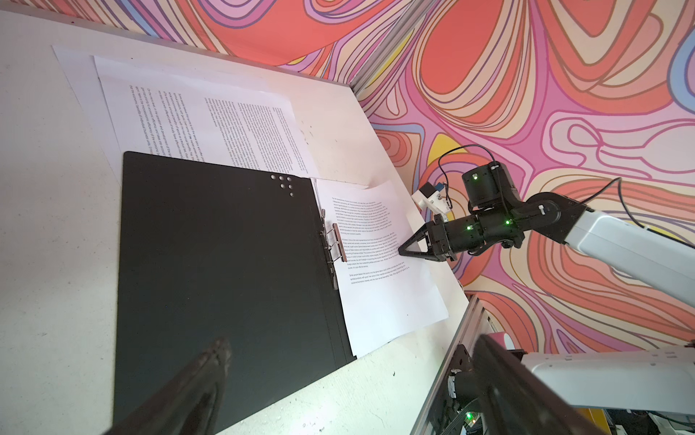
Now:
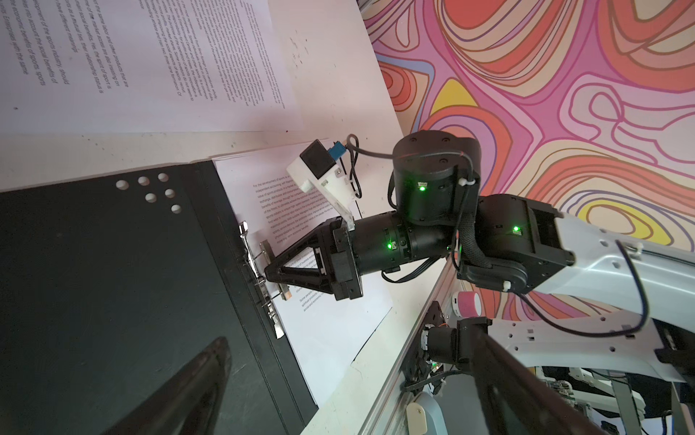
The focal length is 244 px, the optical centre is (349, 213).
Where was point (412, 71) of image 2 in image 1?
[405, 133]
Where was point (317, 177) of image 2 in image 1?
moved
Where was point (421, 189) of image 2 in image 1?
moved
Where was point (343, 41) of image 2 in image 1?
[342, 121]
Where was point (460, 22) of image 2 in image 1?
[437, 90]
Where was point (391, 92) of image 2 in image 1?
[390, 152]
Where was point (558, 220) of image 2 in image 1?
moved
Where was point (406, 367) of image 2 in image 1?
[434, 417]
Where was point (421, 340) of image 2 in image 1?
[448, 387]
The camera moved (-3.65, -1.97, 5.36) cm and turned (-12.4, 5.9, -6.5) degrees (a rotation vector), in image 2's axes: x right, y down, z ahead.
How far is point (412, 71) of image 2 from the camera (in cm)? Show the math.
In image 1: (405, 133)
Lens distortion: small, but non-square pixels can throw off triangulation
Estimated depth ≈ 66.1 cm
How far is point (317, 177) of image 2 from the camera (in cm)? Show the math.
In image 1: it moved, so can't triangulate
Estimated depth ≈ 25.4 cm
